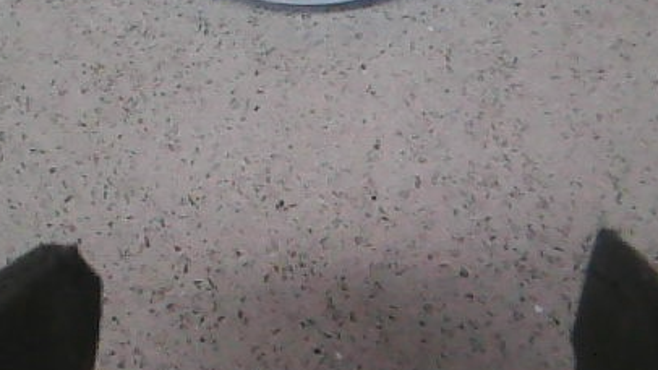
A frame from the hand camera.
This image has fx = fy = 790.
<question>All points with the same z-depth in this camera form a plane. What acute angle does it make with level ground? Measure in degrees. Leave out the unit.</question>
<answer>19</answer>
